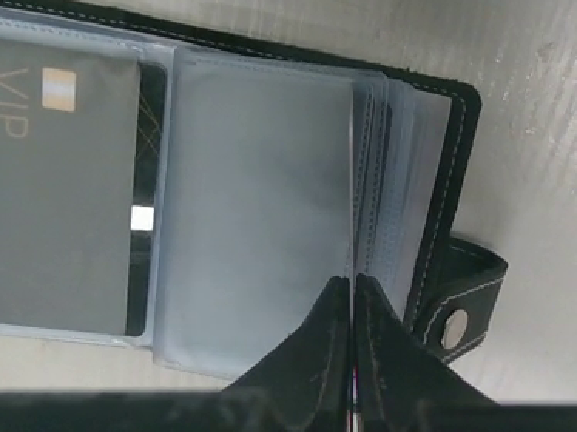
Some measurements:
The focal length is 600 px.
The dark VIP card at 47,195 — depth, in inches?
7.1 in.
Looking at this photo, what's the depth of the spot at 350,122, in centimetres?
15.3 cm.
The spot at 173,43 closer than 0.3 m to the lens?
Yes.
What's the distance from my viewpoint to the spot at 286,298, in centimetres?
17.4 cm.
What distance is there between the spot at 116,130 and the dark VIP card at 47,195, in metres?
0.028 m.
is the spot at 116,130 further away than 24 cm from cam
No.
